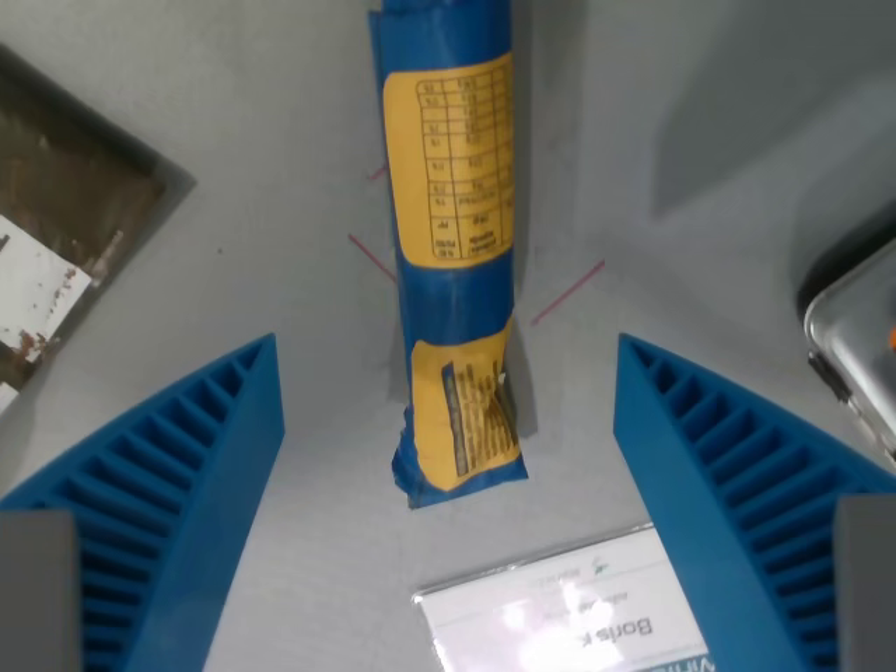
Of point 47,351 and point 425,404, point 425,404 is higher.
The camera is 243 millimetres above the table.
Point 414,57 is 28 millimetres above the table.
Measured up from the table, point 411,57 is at 28 millimetres.
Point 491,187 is 31 millimetres above the table.
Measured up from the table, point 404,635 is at 0 millimetres.
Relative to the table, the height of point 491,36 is 30 millimetres.
